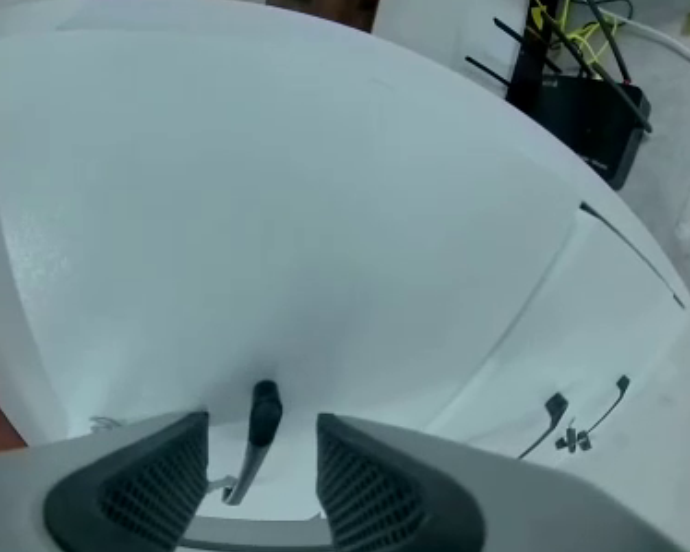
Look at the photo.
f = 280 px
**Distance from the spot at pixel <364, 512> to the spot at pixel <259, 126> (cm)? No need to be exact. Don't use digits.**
twelve centimetres

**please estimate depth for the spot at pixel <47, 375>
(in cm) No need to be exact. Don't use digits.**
seven centimetres

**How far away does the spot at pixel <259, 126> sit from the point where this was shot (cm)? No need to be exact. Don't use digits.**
six centimetres

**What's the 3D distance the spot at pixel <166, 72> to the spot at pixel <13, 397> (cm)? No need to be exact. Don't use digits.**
eighteen centimetres

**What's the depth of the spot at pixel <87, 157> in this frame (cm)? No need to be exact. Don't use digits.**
five centimetres

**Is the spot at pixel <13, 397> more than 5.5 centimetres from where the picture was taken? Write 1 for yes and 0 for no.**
1

